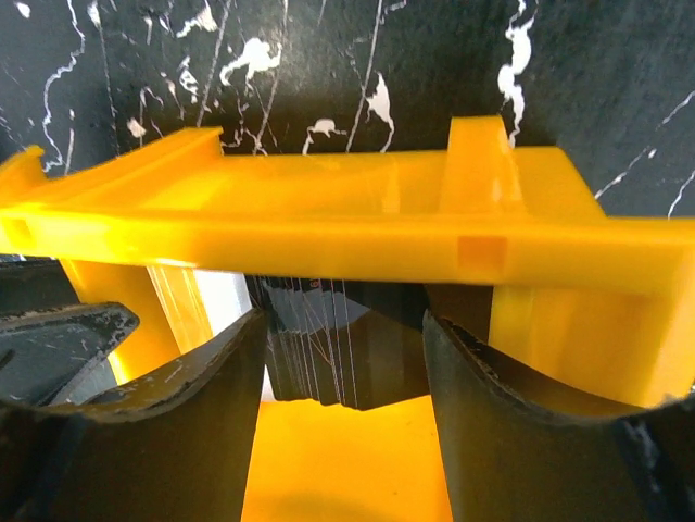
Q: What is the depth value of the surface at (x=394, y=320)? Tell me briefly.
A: It's about 15 centimetres away.
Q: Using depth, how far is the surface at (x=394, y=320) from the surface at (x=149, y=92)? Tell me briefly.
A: ~12 centimetres
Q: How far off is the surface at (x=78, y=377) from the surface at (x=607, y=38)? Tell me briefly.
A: It's about 19 centimetres.
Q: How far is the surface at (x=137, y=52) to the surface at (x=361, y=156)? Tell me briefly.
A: Roughly 8 centimetres in a straight line.
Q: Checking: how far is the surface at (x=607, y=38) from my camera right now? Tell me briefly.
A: It's 11 centimetres away.
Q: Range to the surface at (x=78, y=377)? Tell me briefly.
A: Roughly 15 centimetres.
